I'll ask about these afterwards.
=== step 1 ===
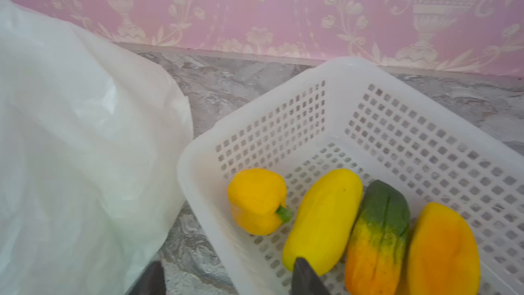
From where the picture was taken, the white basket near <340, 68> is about 34 centimeters away.
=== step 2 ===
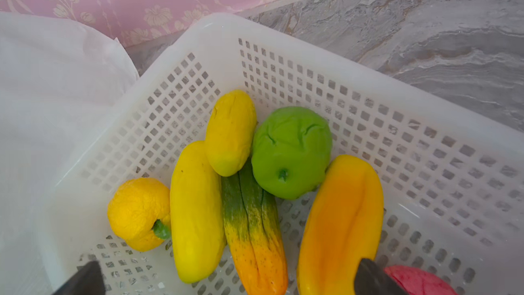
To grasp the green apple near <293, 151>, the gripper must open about 7 centimeters.
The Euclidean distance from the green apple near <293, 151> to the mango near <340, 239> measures 7 centimeters.
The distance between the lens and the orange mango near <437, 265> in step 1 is 25 centimeters.
